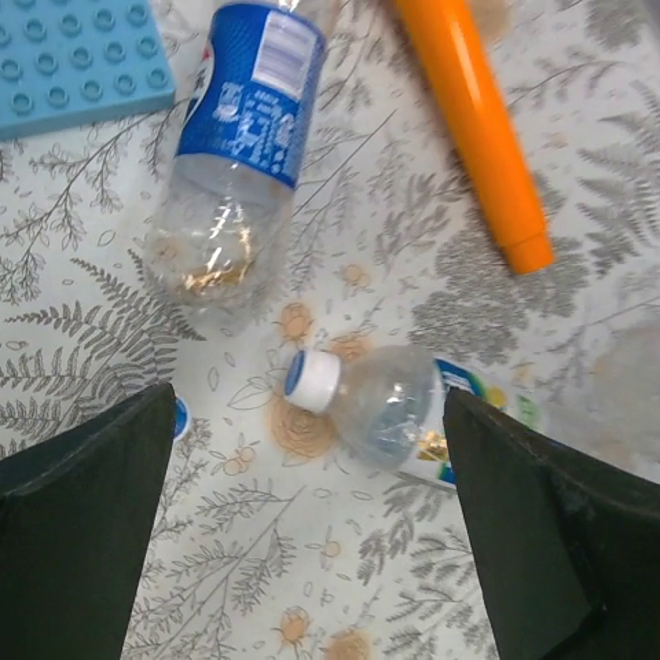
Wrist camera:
Q: Which direction, left or right, in the camera's frame, would you tell someone to slide the labelled bottle near (217, 239) so it sits level with the gripper side to side?
A: right
Q: If the items were listed from top to bottom as they appear in the image, would the labelled bottle near (217, 239) come after the white cap near (315, 370)?
A: no
Q: If the photo is revealed on screen with a downward wipe, which of the labelled bottle near (217, 239) or the white cap near (315, 370) shows up first?
A: the labelled bottle
